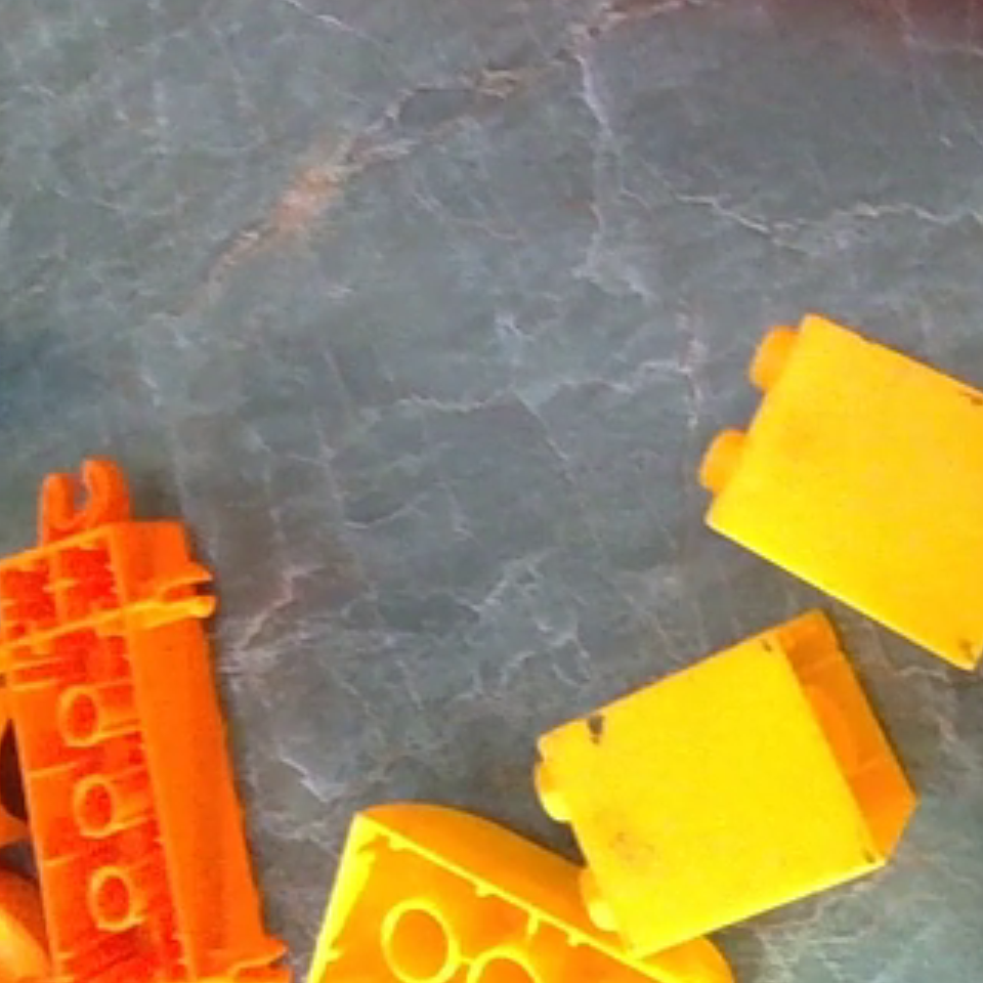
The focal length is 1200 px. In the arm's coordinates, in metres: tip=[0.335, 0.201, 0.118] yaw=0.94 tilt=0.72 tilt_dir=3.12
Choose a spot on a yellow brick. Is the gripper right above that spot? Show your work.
Yellow brick: at (892, 483)
Where the gripper would land: (794, 693)
Error right in the image ≈ 0.014 m
Error up in the image ≈ 0.027 m
Image right, in the arm's axes = (cos(yaw), sin(yaw)) = (cos(0.94), sin(0.94)) = (0.590, 0.808)
Image up, in the arm's axes = (-sin(yaw), cos(yaw)) = (-0.808, 0.590)
Move = error right × image right + error up × image up = 0.014 × (0.590, 0.808) + 0.027 × (-0.808, 0.590) = (-0.014, 0.027) m
New position = tip + move = (0.335, 0.201) + (-0.014, 0.027) = (0.321, 0.228) m
Length of the move = √((-0.014)² + 0.027²) = 0.030 m
Lined up (within 0.02 m)? 0.030 ≥ 0.02, so no
